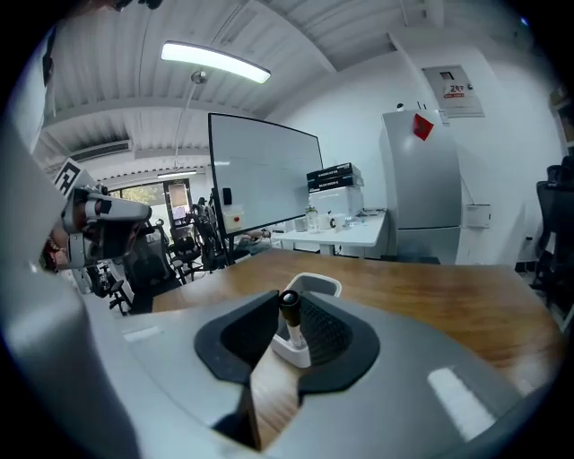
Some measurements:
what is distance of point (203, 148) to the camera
10.1 ft
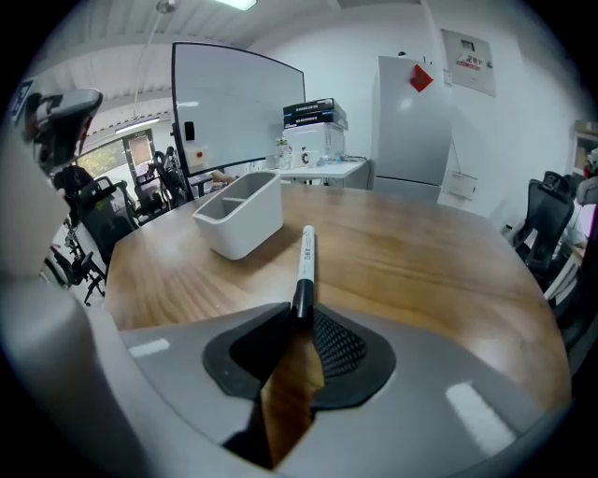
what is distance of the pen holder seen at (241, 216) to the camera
0.5 ft
